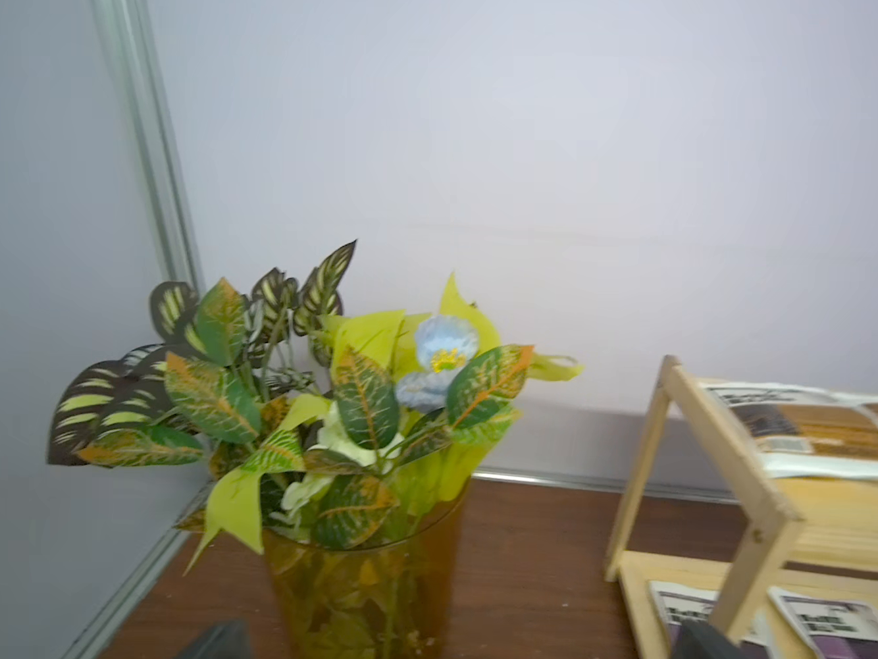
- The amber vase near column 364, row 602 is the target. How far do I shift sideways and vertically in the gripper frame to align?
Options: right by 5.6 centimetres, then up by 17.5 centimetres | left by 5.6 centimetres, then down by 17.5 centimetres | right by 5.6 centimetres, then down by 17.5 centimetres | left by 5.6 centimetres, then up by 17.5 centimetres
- left by 5.6 centimetres, then down by 17.5 centimetres
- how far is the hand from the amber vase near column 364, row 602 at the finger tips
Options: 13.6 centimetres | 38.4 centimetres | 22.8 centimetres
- 22.8 centimetres
